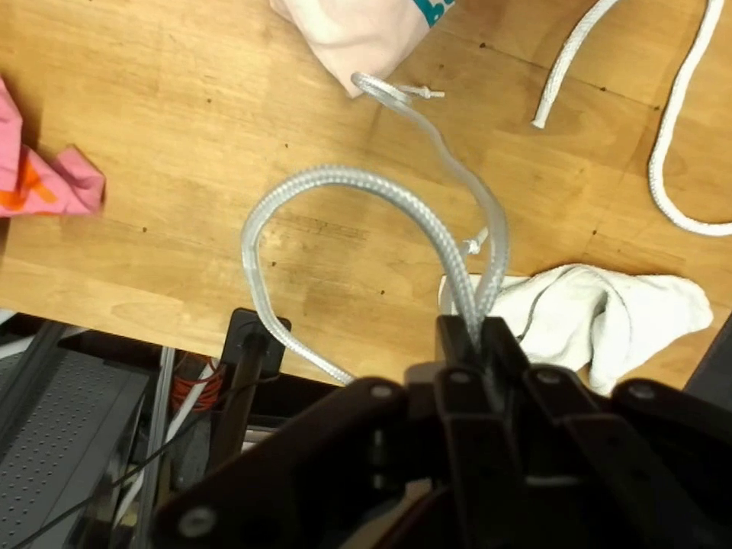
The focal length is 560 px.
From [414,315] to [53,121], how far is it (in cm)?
46.4

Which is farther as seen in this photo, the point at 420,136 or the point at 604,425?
the point at 420,136

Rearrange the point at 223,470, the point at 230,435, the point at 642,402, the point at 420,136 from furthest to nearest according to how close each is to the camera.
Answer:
the point at 420,136 → the point at 230,435 → the point at 642,402 → the point at 223,470

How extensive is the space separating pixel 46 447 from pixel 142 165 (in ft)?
3.145

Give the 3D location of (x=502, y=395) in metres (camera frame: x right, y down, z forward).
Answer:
(0.036, 0.032, 0.146)

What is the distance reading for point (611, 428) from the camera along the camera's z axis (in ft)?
0.329

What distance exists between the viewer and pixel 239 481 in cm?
9.3

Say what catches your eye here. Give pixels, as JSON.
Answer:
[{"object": "looped white cord", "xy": [354, 179]}]

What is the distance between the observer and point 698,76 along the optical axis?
2.013 feet

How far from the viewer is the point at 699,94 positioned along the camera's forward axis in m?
0.622

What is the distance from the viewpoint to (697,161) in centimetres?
65.4

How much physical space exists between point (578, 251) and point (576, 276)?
40 millimetres

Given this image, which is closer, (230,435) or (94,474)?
(230,435)

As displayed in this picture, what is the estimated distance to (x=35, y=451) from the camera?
1252 millimetres

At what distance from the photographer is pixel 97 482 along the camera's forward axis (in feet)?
4.126

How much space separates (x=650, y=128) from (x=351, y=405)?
643 mm

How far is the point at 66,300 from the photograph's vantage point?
686 millimetres

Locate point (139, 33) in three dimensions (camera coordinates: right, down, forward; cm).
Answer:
(-23.0, -24.5, 57.2)
